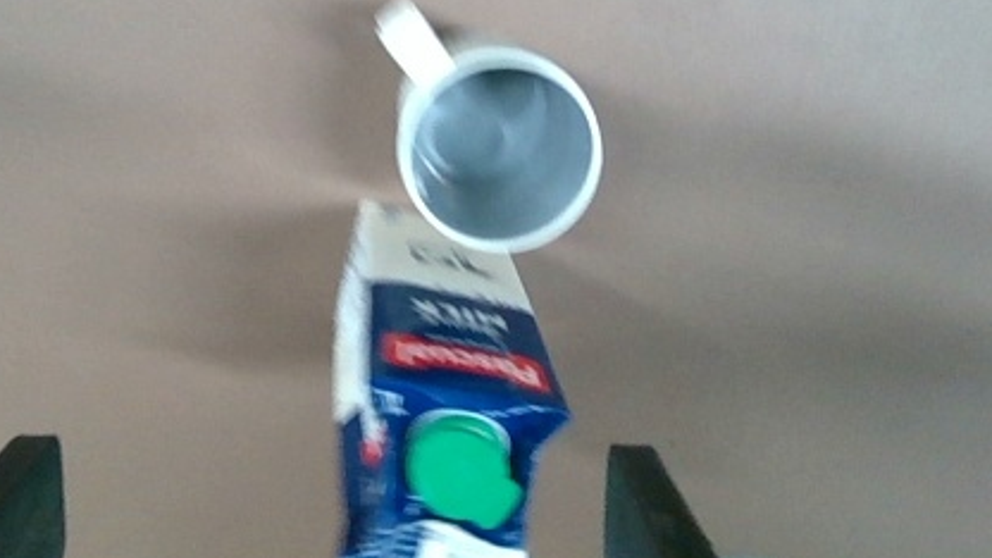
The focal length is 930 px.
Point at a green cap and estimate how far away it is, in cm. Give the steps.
Position in the image: (459, 451)
Opposite edges: (463, 413), (463, 521)
Size in pixels = 521 - 413 = 108 px
Physical size ≈ 3.5 cm
Depth = focal length · physical size / size in pixels = 930 · 3.5 / 108 = 30.1 cm
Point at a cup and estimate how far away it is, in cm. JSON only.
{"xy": [499, 149], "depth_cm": 47.6}
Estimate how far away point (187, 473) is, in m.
0.519
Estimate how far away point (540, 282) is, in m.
0.496
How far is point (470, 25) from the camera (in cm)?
46.2
